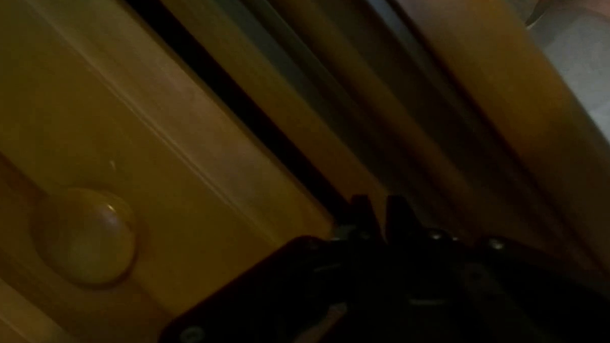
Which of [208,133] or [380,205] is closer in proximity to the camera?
[208,133]

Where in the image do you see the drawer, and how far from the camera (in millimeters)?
[154,188], 162 millimeters

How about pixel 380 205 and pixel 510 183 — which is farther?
pixel 380 205

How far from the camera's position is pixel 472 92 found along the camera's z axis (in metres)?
0.14

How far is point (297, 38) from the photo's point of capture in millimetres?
171

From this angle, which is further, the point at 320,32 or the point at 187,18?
the point at 187,18

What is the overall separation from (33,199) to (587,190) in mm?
233

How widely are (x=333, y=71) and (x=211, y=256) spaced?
0.331ft

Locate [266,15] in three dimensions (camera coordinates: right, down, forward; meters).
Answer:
(-0.018, -0.073, 0.174)

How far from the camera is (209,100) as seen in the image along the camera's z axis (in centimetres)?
15.6

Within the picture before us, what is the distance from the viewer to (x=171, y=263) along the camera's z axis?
0.17 metres

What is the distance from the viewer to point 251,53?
0.19 m

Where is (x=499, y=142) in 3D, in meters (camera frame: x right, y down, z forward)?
(0.079, -0.012, 0.150)

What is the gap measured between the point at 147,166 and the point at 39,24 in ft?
0.23

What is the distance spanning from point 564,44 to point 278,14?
1.170ft

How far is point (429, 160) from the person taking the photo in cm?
17.1

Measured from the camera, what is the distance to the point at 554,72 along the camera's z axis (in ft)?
0.44

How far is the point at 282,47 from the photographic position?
181 mm
